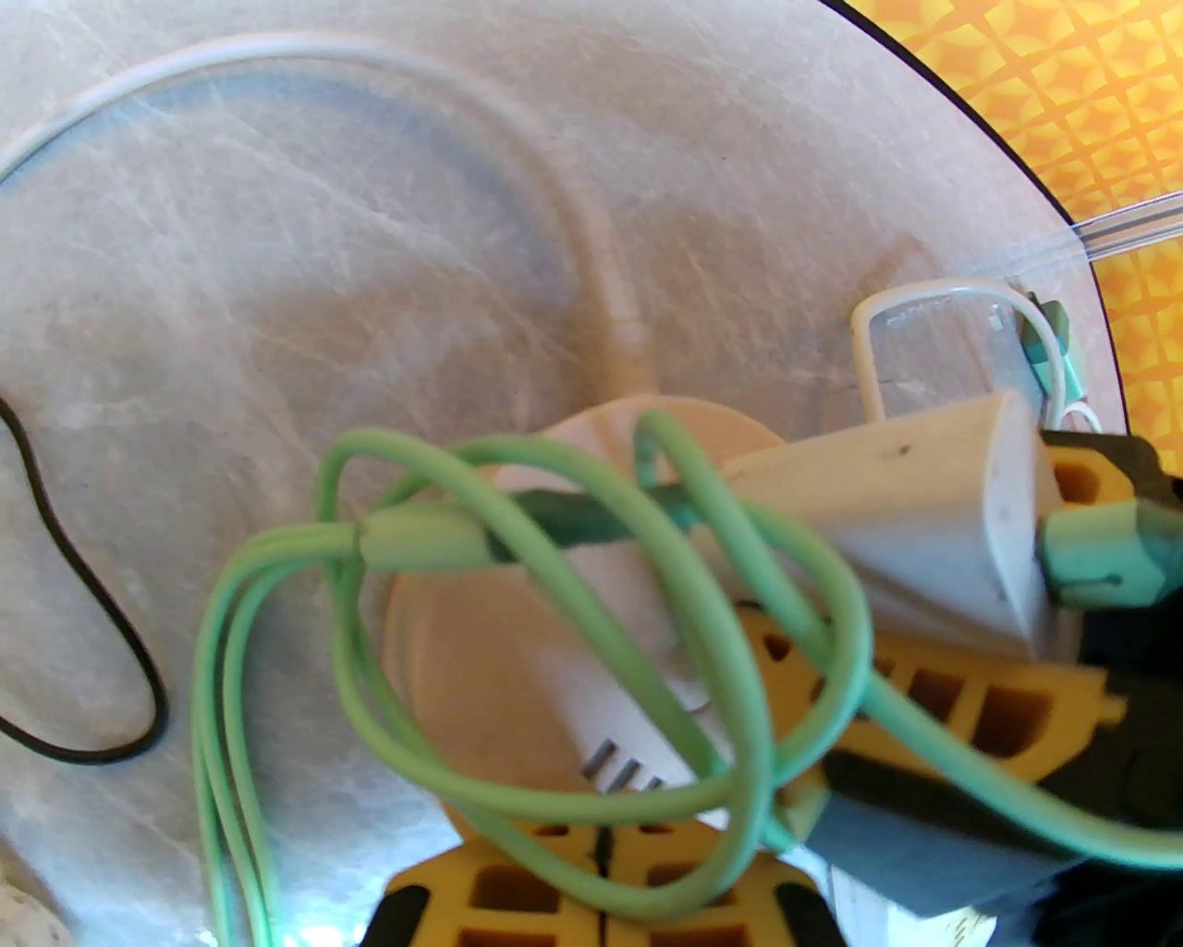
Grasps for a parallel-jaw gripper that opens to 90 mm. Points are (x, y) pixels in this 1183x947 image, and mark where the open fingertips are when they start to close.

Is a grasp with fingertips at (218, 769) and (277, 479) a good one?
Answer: Yes

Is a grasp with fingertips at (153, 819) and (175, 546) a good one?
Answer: No

